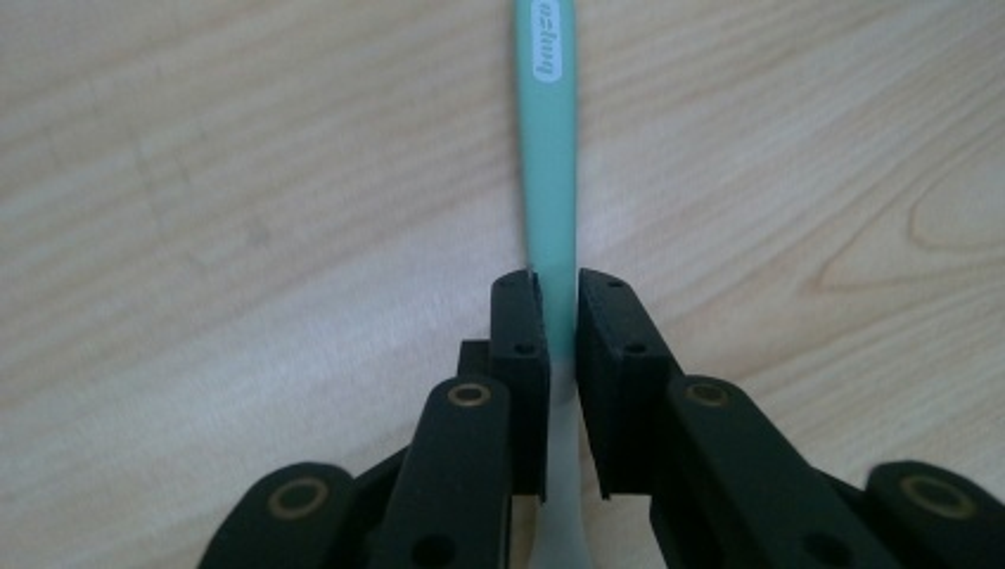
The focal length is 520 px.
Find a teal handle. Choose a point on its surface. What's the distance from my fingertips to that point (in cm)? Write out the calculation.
Where the fingertips would meet: at (550, 314), depth ≈ 11.2 cm
Teal handle: at (548, 216), depth ≈ 9.9 cm
Ahead = object depth - fingertip depth = 9.9 - 11.2 = -1.3 cm
Right of the fingertips ≈ -0.2 cm
Down from the fingertips ≈ -2.0 cm
Straight-line distance = √(ahead² + right² + down²) = √((-1.3)² + (-0.2)² + (-2.0)²) = 2.4 cm
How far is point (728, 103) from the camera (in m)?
0.132
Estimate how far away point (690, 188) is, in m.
0.126
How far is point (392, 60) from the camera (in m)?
0.133
